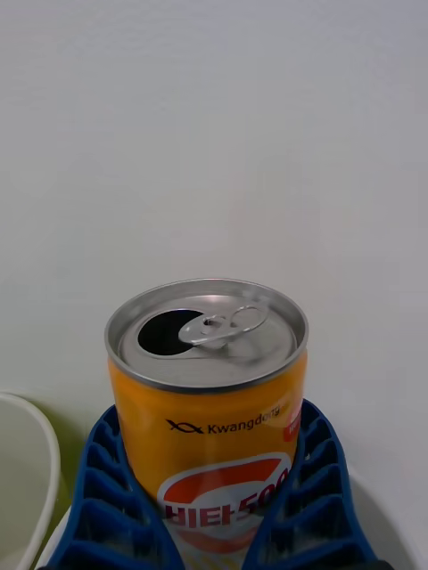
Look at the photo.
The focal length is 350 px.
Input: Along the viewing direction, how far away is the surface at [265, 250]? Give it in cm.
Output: approx. 21.4 cm
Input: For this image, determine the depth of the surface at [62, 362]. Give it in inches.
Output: approx. 10.5 in
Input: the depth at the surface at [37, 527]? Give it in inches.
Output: approx. 8.1 in
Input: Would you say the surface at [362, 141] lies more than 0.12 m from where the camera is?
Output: yes
